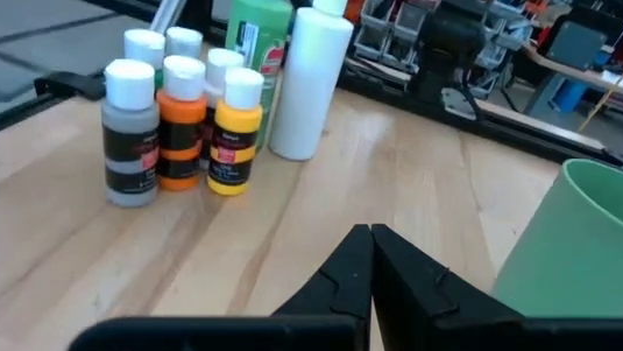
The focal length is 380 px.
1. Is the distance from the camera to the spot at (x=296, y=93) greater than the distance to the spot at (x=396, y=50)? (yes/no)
No
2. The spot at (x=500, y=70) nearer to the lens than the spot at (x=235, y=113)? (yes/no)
No
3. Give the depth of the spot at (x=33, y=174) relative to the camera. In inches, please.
Roughly 11.1 in
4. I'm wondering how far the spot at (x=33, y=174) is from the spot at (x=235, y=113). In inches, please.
Roughly 6.0 in
